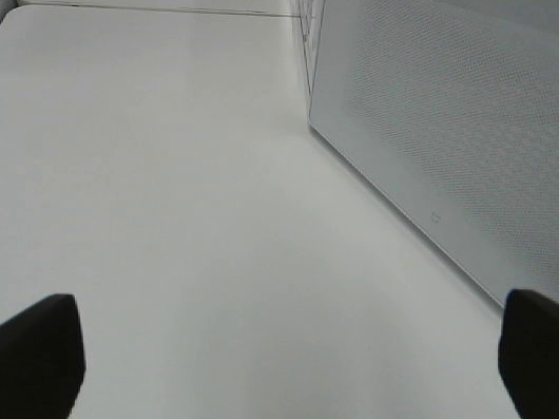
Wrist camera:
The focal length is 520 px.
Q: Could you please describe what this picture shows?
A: A close view of a plain, pale surface with a large grey panel at the right and two dark, rounded shapes in the bottom corners.
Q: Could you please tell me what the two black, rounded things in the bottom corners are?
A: Gripper fingers
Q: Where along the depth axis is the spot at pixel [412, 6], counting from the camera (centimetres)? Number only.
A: 35.4
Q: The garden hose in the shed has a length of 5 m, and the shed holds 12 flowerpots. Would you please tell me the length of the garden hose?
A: 5 m
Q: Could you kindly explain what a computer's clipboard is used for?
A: It temporarily holds copied or cut data so that it can be pasted elsewhere.
